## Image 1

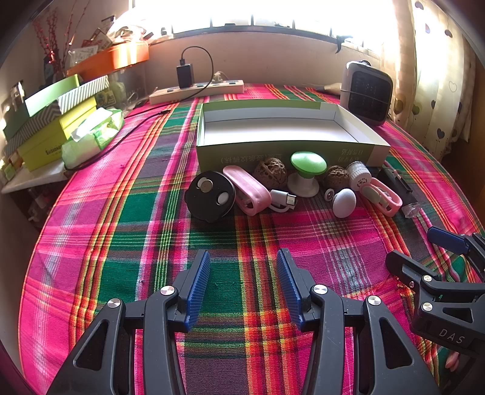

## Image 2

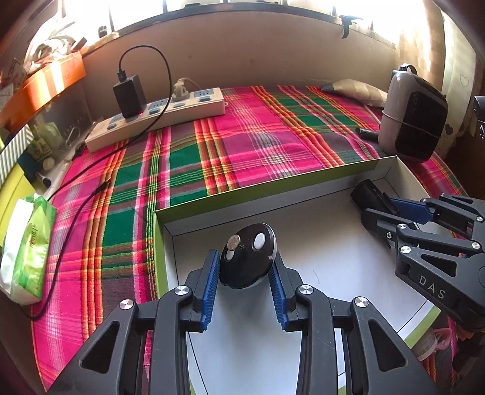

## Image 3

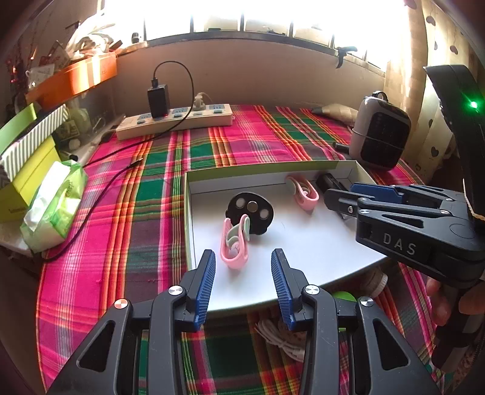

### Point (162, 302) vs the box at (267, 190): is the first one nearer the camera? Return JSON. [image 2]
{"estimate": true}

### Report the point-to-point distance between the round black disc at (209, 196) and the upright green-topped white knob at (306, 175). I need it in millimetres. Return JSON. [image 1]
{"estimate_mm": 84}

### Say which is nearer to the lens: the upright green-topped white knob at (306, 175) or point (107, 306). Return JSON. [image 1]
{"estimate": "point (107, 306)"}

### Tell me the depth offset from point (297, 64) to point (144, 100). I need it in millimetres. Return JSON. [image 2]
{"estimate_mm": -107}

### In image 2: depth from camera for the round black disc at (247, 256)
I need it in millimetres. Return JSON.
{"estimate_mm": 101}

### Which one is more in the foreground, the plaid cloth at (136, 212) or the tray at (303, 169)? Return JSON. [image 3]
{"estimate": "plaid cloth"}

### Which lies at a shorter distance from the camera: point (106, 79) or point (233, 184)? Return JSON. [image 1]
{"estimate": "point (233, 184)"}

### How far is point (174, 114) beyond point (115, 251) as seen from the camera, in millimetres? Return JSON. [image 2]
{"estimate_mm": 110}

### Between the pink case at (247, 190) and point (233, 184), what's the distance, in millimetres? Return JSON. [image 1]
{"estimate_mm": 13}

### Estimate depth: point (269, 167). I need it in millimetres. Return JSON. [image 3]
{"estimate_mm": 217}

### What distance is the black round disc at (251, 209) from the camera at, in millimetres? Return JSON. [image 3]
{"estimate_mm": 179}

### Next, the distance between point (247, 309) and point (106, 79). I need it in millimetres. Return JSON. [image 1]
{"estimate_mm": 580}

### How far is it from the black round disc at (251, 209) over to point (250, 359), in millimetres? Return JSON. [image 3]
{"estimate_mm": 136}

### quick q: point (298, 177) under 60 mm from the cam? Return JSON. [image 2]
{"estimate": false}

